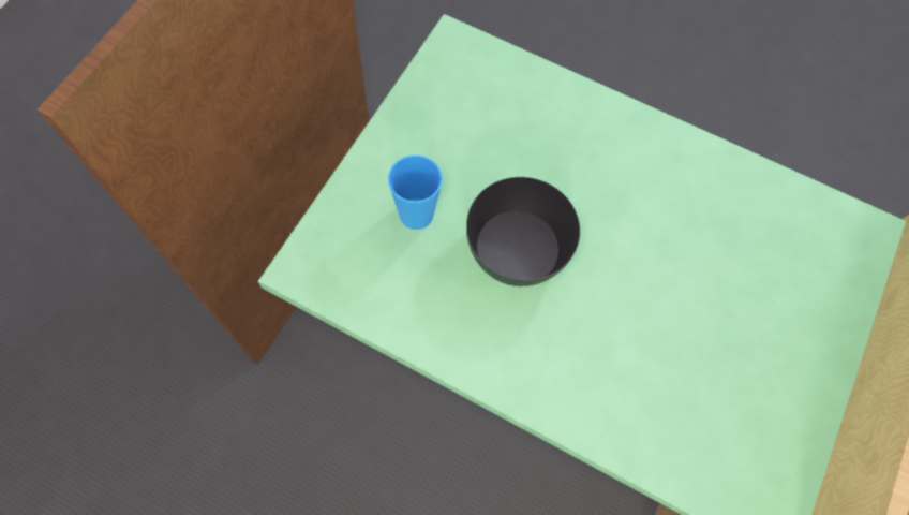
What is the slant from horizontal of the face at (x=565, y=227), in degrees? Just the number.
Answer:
72
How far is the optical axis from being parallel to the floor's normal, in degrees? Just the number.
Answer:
23
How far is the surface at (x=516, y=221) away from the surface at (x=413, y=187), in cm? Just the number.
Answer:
16.4
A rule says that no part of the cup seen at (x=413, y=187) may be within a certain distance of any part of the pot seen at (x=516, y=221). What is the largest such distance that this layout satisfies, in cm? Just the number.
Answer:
4.7
